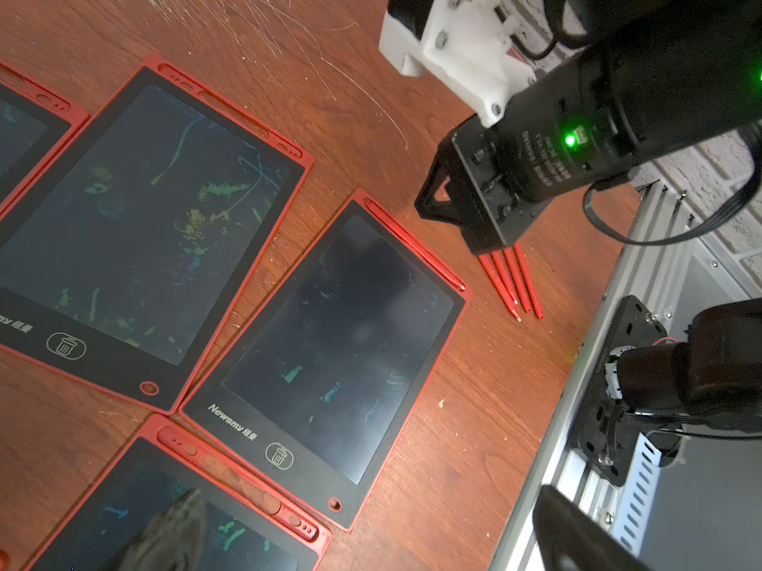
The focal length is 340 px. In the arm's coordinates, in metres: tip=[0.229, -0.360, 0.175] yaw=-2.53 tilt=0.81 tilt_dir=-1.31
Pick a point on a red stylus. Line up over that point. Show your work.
Red stylus: pixel (413, 242)
Where the gripper would land: (298, 444)
Offset right in the picture ≈ 0.096 m
Offset up in the picture ≈ 0.161 m
Picture right, in the arm's axes = (cos(yaw), sin(yaw)) = (cos(-2.53), sin(-2.53)) = (-0.819, -0.574)
Picture up, in the arm's axes = (-sin(yaw), cos(yaw)) = (0.574, -0.819)
Move = offset right × picture right + offset up × picture up = 0.096 × (-0.819, -0.574) + 0.161 × (0.574, -0.819) = (0.014, -0.187) m
Target = tip + move = (0.229, -0.360) + (0.014, -0.187) = (0.243, -0.547) m
Distance to move = √(0.014² + (-0.187)²) = 0.188 m
Lined up before moving (within 0.02 m)? 0.188 ≥ 0.02, so no
